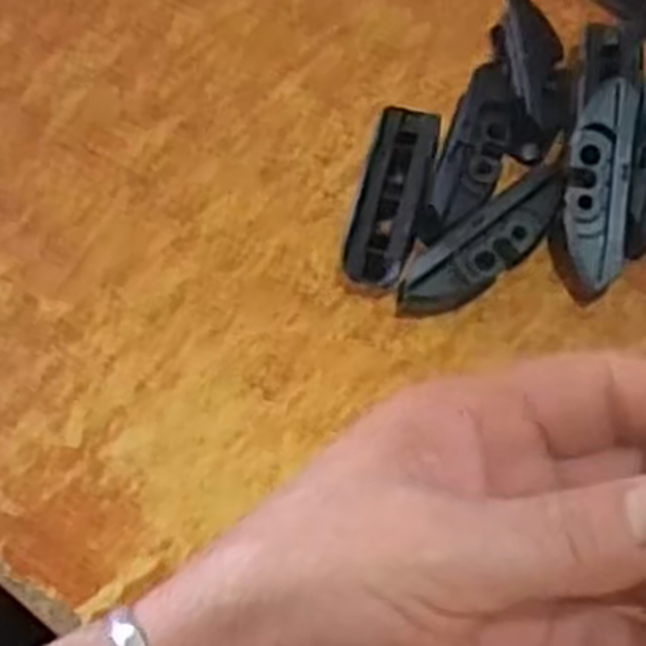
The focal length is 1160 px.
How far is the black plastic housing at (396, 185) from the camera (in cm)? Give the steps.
Edges: (415, 110), (367, 287)
True size ≈ 6.3 cm
Size in pixels = sqrt((415 - 367)^2 + (287 - 110)^2) = 183 px
Distance = focal length * true size / size in pixels = 1160 * 6.3 / 183 = 39.9 cm
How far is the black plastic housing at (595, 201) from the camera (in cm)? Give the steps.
Edges: (608, 78), (587, 299)
True size ≈ 7.3 cm
Size in pixels = sqrt((608 - 587)^2 + (299 - 78)^2) = 222 px
Distance = focal length * true size / size in pixels = 1160 * 7.3 / 222 = 38.1 cm
